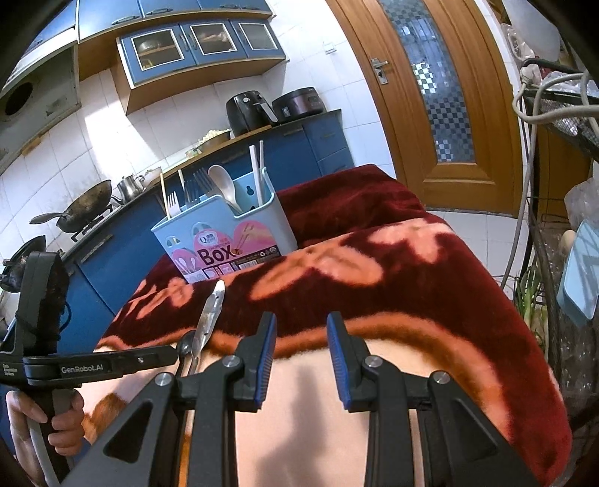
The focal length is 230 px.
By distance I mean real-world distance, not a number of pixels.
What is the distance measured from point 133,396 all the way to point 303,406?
0.630 ft

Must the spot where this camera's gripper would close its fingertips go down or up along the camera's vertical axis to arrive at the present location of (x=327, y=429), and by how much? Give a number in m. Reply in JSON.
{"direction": "down", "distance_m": 0.058}

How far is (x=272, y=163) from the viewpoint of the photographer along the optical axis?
1010 millimetres

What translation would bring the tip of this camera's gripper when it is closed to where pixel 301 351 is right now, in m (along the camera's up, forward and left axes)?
(-0.030, 0.027, 0.000)

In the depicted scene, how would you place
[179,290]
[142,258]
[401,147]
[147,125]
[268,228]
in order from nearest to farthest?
[268,228] < [179,290] < [142,258] < [147,125] < [401,147]

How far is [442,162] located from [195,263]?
1418mm

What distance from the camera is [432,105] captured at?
91.7 cm

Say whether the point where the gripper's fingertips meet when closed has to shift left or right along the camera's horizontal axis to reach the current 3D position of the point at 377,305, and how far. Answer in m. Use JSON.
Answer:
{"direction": "right", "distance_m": 0.057}

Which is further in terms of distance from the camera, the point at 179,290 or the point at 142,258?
the point at 142,258

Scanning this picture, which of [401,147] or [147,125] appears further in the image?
[401,147]

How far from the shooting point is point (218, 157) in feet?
2.648

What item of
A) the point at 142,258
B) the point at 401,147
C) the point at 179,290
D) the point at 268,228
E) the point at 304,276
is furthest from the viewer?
the point at 401,147

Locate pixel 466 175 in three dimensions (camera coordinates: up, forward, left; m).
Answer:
(0.504, 1.041, -0.992)

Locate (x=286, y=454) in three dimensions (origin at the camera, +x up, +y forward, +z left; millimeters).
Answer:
(-110, 95, 8)

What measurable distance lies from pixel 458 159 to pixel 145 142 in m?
1.809

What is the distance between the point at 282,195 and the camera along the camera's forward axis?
21.21 inches

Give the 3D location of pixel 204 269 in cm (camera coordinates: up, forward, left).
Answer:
(-1.4, 31.3, 13.9)

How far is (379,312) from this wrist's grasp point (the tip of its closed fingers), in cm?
6.5

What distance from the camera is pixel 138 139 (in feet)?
2.986

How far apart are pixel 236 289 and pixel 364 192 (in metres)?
0.235

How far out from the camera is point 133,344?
9.66 inches

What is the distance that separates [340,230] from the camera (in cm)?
31.5

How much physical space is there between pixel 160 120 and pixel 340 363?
4.895 ft

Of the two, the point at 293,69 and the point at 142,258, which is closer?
the point at 142,258

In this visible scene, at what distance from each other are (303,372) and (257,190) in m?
0.232

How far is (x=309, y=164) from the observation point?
1.184 meters

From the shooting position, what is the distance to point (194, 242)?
28.6 cm
